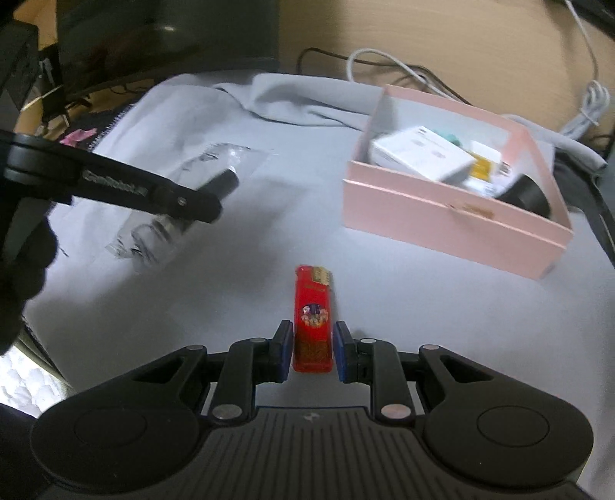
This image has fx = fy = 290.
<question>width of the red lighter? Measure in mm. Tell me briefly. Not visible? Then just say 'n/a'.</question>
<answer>Best guess: 21 millimetres.</answer>
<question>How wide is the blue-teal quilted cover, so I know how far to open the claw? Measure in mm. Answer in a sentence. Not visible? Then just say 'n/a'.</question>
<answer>n/a</answer>
